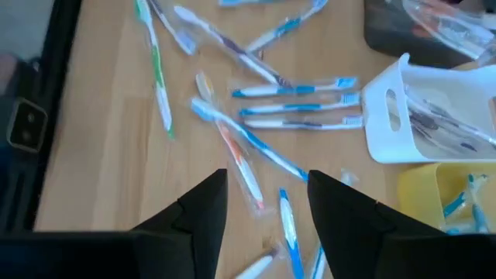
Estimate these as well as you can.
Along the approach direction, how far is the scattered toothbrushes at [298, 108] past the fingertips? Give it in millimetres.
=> ~241 millimetres
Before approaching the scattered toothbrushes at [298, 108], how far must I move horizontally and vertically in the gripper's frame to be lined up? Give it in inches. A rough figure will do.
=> 2 inches right and 1 inch down
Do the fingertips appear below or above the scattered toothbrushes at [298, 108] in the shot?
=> below
